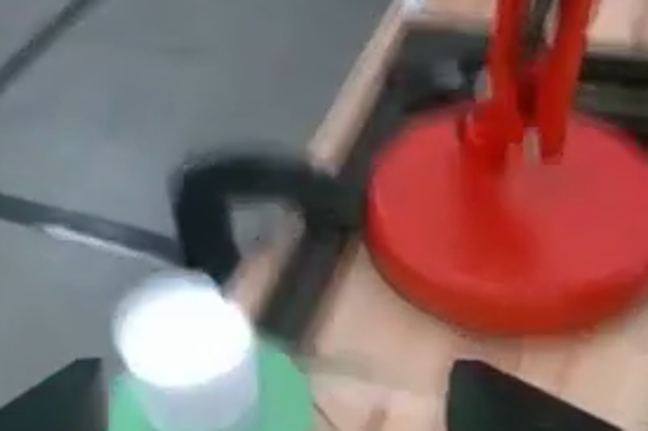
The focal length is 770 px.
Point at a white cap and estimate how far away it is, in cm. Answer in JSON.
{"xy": [182, 328], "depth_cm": 16.6}
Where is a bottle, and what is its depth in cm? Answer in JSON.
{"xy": [213, 413], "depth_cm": 16.2}
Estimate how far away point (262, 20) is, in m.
2.23
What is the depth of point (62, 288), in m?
1.56
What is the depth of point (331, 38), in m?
2.12
